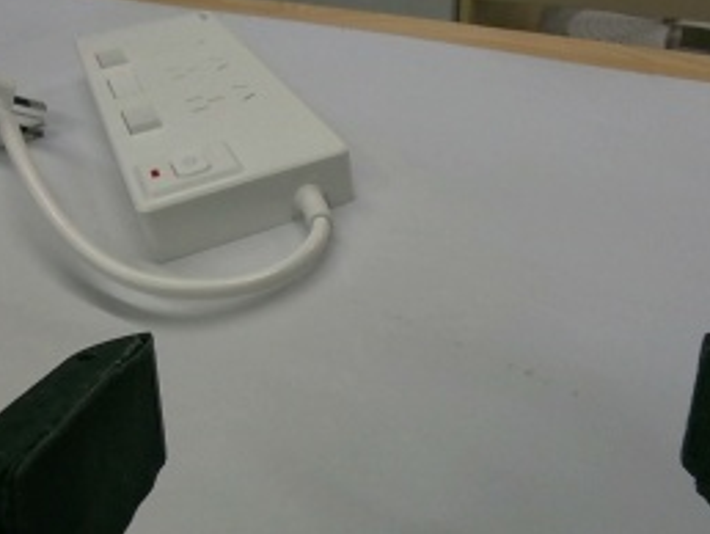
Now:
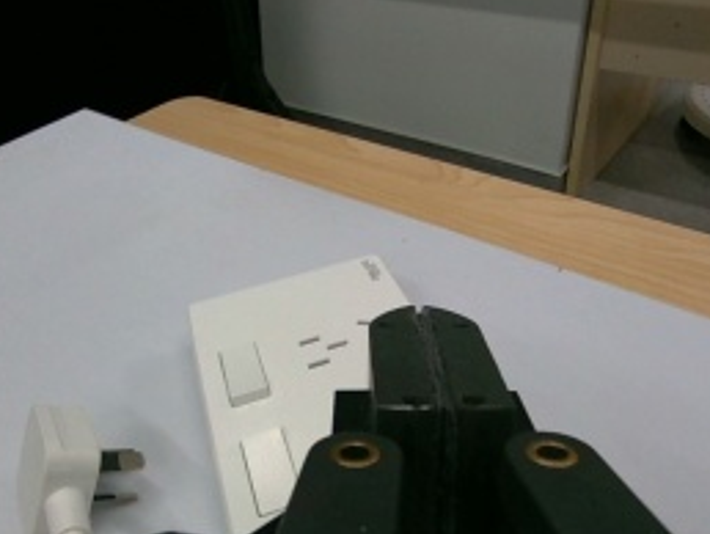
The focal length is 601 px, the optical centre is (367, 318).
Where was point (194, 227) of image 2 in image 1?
[84, 31]
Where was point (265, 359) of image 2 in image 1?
[125, 52]
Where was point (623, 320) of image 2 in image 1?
[375, 46]
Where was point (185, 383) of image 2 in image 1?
[77, 94]
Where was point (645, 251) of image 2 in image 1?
[416, 34]
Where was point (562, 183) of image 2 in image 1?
hidden
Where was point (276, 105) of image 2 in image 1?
hidden
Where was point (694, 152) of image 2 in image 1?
hidden
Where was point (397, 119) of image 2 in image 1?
hidden
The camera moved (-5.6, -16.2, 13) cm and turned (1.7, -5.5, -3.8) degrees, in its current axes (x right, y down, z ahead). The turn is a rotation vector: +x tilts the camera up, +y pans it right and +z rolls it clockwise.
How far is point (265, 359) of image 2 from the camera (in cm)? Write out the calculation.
Match in image 1: (125, 52)
Lens distortion: small
With the camera's turn undone = (125, 52) rotated by (-1.7, 5.5, 3.8) degrees = (209, 68)
Shift in y = 68 − 359 = -291 px
Pixels from centre = 68 − 318 = -250 px
Depth = (focal length × move down − pixels from centre × move ahead) / shift = (601 × (-16.2) − (-250) × 13) / (-291) = (-9736.2 − (-3250)) / (-291) = -6486.2 / (-291) = 22.3 cm
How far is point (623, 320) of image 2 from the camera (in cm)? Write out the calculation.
Match in image 1: (375, 46)
Lens distortion: small
With the camera's turn undone = (375, 46) rotated by (-1.7, 5.5, 3.8) degrees = (450, 68)
Shift in y = 68 − 320 = -252 px
Pixels from centre = 68 − 318 = -250 px
Depth = (focal length × move down − pixels from centre × move ahead) / shift = (601 × (-16.2) − (-250) × 13) / (-252) = (-9736.2 − (-3250)) / (-252) = -6486.2 / (-252) = 25.7 cm
